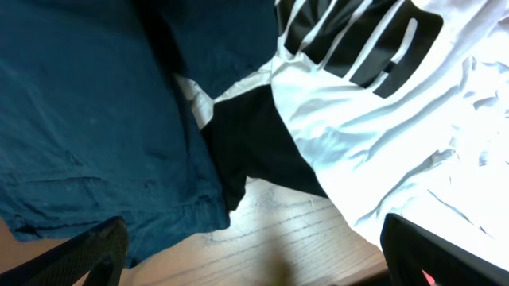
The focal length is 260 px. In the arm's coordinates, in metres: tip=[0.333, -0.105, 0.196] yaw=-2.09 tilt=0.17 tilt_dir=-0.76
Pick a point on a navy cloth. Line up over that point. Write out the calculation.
Navy cloth: pixel (227, 31)
Where the gripper would land: (245, 127)
Error right in the image ≈ -0.015 m
Error up in the image ≈ 0.091 m
Image right, in the arm's axes = (cos(yaw), sin(yaw)) = (cos(-2.09), sin(-2.09)) = (-0.496, -0.868)
Image up, in the arm's axes = (-sin(yaw), cos(yaw)) = (0.868, -0.496)
Move = error right × image right + error up × image up = -0.015 × (-0.496, -0.868) + 0.091 × (0.868, -0.496) = (0.086, -0.032) m
Target = tip + move = (0.333, -0.105) + (0.086, -0.032) = (0.419, -0.137) m
Distance to move = √(0.086² + (-0.032)²) = 0.092 m
Lined up before the move (within 0.02 m)? 0.092 ≥ 0.02, so no
